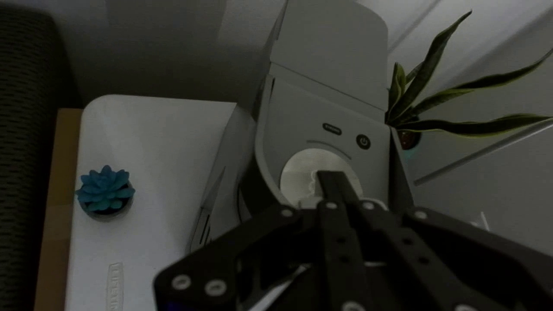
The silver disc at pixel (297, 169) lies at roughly 21.4 centimetres from the camera.
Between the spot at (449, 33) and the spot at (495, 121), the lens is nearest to the spot at (449, 33).
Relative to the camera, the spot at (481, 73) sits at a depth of 89.5 centimetres.
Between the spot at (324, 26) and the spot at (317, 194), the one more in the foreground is the spot at (317, 194).
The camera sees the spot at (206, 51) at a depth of 74.2 centimetres.
